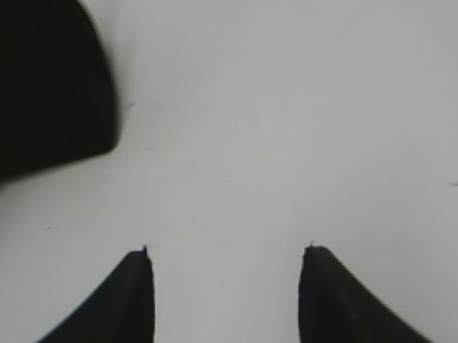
> If the hand keeps moving straight where it points, how far until the fingertips are level with the bag near 16,71?
Roughly 11.1 in.
> Does the end effector need a leftward or rightward shift to align with the bag near 16,71?
Left.
